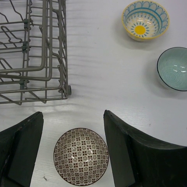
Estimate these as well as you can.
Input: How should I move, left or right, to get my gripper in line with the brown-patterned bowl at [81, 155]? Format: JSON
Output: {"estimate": "right"}
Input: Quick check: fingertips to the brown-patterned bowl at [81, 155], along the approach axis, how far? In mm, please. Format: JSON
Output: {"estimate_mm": 42}
